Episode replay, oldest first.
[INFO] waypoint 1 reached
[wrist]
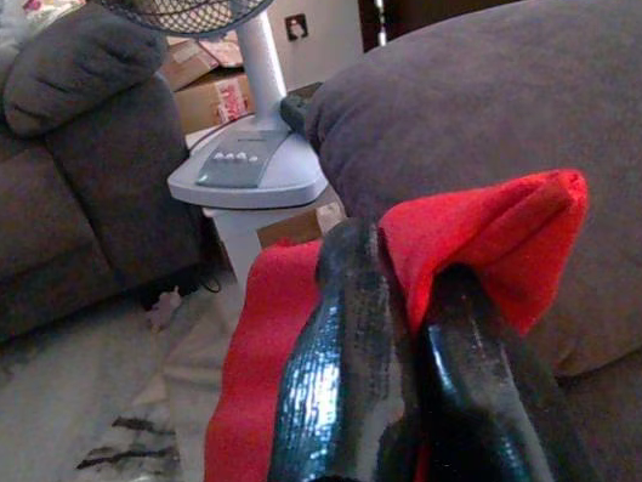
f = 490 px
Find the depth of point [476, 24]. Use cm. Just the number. 34.3
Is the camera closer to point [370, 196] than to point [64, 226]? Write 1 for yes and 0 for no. 1
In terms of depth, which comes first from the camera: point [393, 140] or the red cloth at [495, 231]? red cloth at [495, 231]
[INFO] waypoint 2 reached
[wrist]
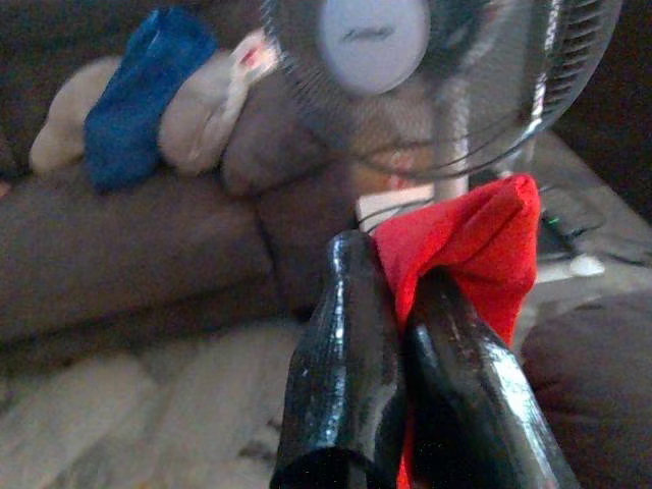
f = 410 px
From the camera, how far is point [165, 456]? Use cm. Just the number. 87.6
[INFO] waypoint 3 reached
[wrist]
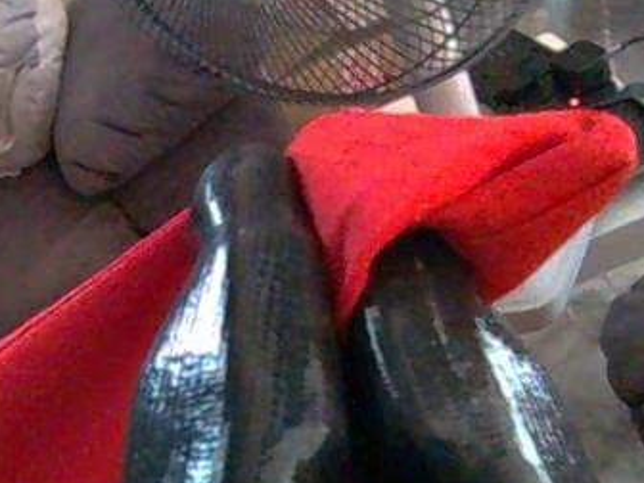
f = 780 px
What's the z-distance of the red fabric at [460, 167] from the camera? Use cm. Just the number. 7.0
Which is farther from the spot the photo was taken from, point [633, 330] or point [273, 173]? point [633, 330]
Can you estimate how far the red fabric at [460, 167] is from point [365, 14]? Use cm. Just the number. 46.6
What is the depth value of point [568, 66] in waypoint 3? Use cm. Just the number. 80.3
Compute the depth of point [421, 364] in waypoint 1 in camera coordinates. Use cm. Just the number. 6.4
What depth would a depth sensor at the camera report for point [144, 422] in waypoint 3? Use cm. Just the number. 5.7
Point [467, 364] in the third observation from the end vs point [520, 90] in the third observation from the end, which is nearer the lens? point [467, 364] in the third observation from the end
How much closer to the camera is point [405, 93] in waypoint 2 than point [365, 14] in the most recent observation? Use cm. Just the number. 8.3
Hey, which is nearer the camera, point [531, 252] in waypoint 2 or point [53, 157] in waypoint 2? point [531, 252] in waypoint 2
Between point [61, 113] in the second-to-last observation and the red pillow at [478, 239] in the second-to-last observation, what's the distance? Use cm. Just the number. 122.4
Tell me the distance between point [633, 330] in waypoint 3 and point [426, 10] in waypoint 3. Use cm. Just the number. 23.3
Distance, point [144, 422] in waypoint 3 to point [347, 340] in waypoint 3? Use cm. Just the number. 1.8
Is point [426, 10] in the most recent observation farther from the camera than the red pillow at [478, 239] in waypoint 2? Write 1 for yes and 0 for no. 1
